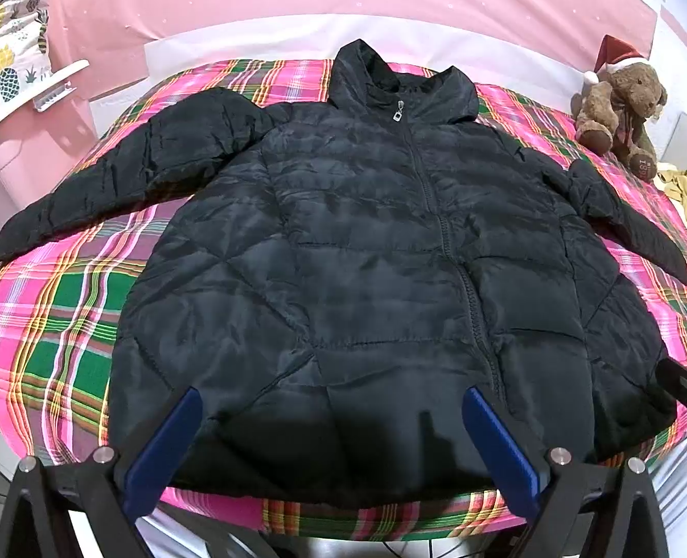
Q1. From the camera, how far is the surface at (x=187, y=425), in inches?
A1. 3.5in

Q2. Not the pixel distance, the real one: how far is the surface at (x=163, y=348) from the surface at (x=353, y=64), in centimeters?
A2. 55.8cm

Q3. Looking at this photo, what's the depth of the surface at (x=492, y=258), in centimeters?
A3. 25.1cm

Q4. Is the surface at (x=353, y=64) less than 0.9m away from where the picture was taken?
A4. yes

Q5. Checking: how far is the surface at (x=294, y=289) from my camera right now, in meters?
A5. 0.221m

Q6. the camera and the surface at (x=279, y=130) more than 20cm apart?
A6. yes

